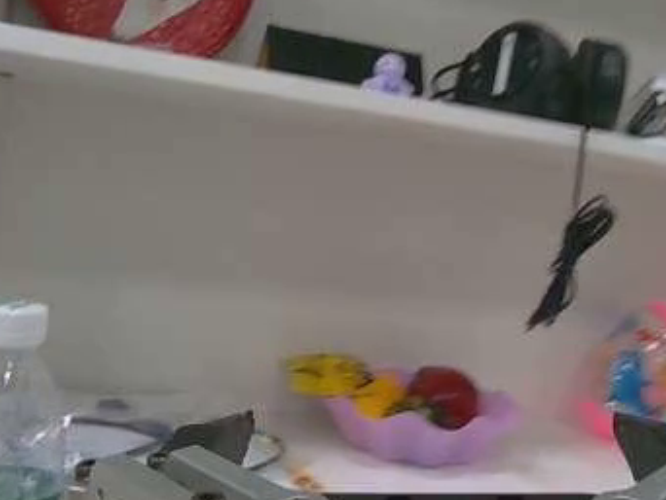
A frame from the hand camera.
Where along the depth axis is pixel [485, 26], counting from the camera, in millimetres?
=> around 900 mm
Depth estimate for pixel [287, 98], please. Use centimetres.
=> around 60.9 cm
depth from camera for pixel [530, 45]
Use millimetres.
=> around 687 mm
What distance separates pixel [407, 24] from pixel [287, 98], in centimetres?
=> around 32.4 cm
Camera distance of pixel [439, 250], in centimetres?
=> around 91.1 cm
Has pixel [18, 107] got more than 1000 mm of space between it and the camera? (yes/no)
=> no
